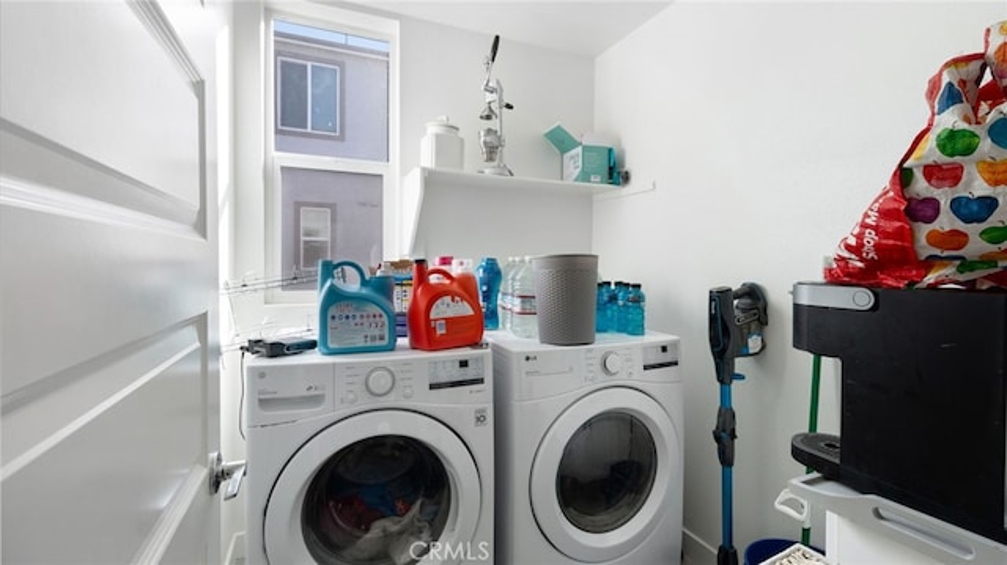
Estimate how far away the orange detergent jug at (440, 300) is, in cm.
138.7
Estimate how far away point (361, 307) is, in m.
1.295
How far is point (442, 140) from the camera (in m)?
2.027
